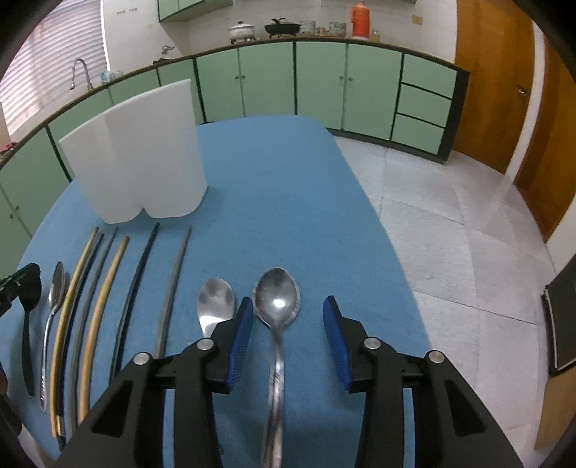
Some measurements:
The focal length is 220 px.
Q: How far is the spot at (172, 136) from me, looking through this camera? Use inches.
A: 6
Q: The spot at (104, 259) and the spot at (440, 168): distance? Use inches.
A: 71
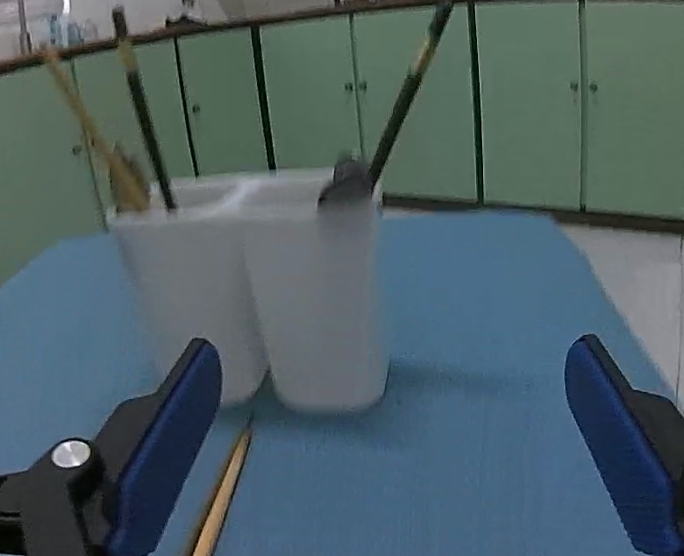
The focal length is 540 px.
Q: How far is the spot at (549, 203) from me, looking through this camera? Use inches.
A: 68
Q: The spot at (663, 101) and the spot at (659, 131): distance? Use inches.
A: 4
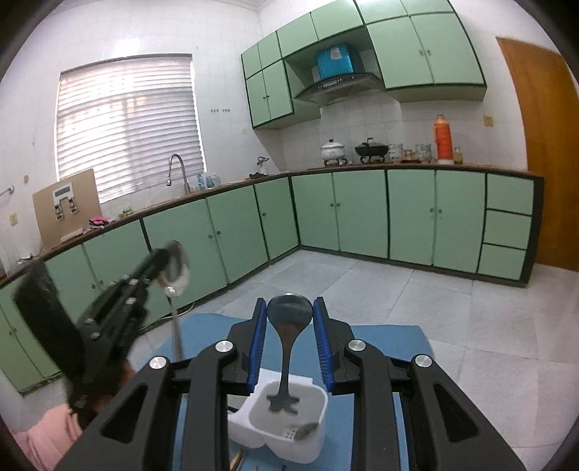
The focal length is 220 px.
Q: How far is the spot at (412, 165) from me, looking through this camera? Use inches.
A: 50
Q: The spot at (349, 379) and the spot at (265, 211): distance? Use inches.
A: 74
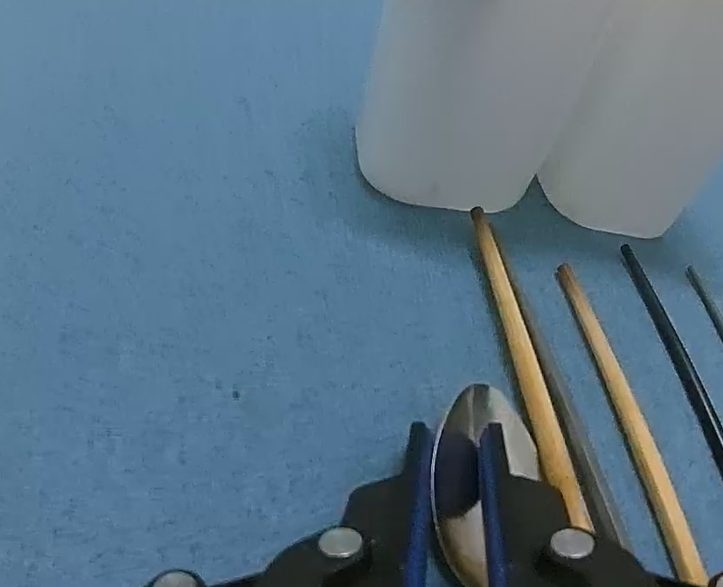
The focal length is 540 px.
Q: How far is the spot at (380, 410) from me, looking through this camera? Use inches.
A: 5
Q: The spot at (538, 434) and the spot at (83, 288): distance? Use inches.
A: 5
